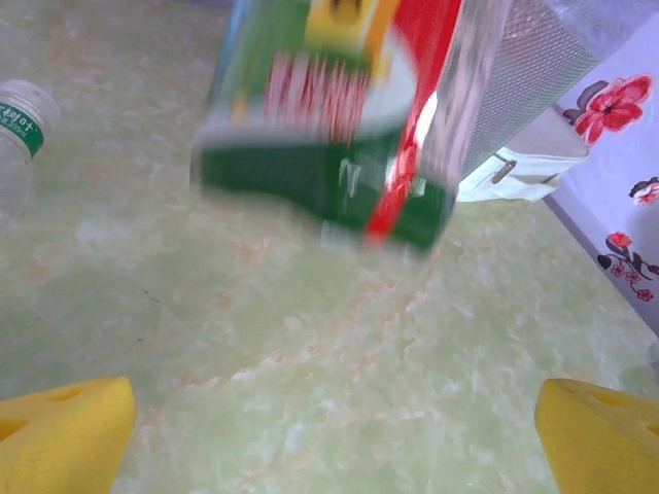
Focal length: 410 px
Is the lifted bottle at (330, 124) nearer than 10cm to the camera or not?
Yes
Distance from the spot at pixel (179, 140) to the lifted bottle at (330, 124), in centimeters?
It comes to 33.3cm.
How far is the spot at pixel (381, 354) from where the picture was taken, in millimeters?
The depth is 343mm.
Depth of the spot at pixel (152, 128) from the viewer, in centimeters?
Approximately 36.6cm.
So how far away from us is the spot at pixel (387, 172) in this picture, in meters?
It's roughly 0.082m from the lens.
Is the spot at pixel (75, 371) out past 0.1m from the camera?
Yes
